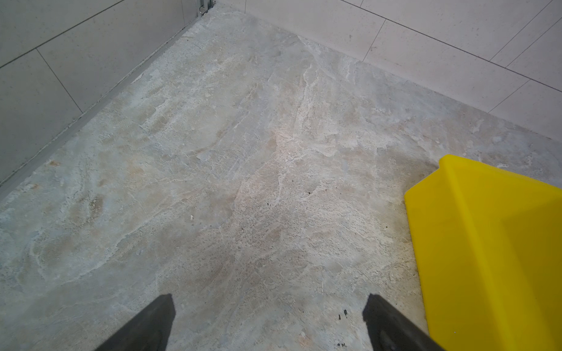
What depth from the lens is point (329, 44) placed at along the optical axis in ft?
1.530

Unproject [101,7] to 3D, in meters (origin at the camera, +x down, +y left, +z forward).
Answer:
(-0.207, 0.237, 0.267)

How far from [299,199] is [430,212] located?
0.490 feet

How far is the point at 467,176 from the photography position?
0.841 feet

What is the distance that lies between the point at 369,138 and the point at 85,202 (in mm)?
374

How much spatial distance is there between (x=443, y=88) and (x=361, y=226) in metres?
0.410

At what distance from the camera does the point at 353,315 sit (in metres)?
0.201

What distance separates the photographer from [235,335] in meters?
0.170

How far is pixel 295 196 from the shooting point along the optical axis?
0.825 feet

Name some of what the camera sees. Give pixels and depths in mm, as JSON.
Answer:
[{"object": "bin", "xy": [493, 240], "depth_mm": 287}]

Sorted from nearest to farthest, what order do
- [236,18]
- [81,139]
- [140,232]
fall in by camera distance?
[140,232], [81,139], [236,18]

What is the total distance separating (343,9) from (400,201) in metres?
0.368

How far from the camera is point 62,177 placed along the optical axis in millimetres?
199

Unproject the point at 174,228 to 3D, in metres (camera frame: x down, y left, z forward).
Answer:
(0.050, 0.107, 0.201)

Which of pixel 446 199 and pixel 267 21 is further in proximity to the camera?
pixel 267 21

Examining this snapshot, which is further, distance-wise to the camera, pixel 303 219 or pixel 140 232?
pixel 303 219

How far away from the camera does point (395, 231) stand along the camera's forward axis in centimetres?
26.1

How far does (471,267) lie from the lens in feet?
0.616
